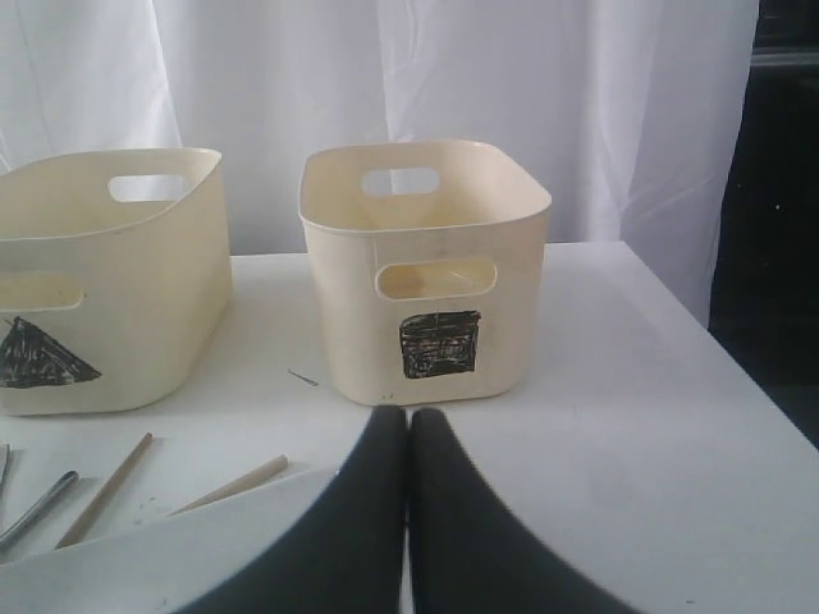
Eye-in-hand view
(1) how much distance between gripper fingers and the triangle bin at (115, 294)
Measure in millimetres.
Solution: 357 millimetres
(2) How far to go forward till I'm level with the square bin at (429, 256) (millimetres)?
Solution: 260 millimetres
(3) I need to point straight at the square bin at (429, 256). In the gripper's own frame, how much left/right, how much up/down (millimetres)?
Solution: 17 millimetres right, 48 millimetres down
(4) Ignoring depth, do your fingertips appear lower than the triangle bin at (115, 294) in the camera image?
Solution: yes
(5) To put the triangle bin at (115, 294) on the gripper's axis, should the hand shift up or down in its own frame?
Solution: down
